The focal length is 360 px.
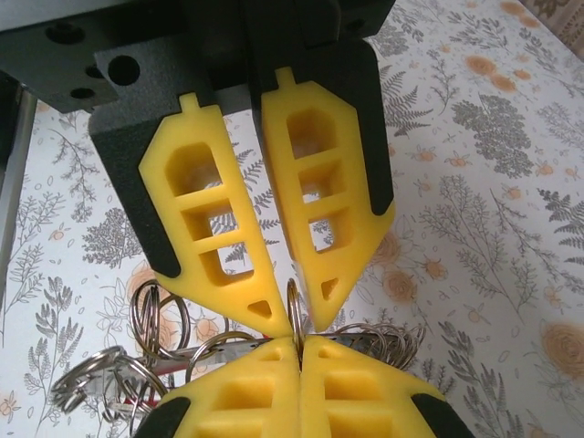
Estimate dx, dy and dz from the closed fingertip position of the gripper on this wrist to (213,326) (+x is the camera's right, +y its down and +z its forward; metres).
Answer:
(-0.063, 0.047, 0.181)

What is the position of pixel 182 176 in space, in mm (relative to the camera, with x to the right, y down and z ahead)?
(-28, -10, 88)

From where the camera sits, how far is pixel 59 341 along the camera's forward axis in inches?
10.31

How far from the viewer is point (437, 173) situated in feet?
1.216

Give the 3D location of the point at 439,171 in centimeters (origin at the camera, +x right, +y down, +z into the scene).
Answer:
(15.2, -5.0, 37.2)

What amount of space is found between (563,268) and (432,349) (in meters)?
0.156

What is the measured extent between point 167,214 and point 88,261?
0.856ft

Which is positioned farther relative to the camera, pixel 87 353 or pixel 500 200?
pixel 500 200

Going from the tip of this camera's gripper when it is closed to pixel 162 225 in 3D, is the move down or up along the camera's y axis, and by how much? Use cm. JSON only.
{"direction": "up", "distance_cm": 3.4}

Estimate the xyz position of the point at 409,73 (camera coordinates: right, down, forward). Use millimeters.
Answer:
(148, -187, 456)

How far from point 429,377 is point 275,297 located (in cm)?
22.8

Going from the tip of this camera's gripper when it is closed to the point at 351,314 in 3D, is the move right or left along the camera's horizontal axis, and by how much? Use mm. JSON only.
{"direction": "right", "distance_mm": 45}

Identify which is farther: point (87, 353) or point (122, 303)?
point (122, 303)

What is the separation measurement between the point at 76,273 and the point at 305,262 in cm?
27.2

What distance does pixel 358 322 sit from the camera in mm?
284

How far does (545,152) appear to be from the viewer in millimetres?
397

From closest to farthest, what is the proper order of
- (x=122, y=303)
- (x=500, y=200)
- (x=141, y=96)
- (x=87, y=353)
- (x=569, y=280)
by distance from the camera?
1. (x=141, y=96)
2. (x=87, y=353)
3. (x=122, y=303)
4. (x=569, y=280)
5. (x=500, y=200)

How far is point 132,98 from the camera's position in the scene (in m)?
0.076

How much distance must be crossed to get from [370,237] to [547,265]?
1.031 ft

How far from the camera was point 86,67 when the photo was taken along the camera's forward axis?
0.082 m

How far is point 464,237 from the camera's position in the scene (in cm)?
33.2

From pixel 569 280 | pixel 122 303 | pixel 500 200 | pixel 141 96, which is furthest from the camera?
pixel 500 200

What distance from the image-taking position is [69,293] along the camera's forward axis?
0.281 m

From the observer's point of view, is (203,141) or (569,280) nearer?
(203,141)

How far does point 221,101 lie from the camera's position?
113mm

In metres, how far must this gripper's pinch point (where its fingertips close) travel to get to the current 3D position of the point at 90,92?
0.089

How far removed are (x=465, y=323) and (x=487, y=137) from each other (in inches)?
8.96
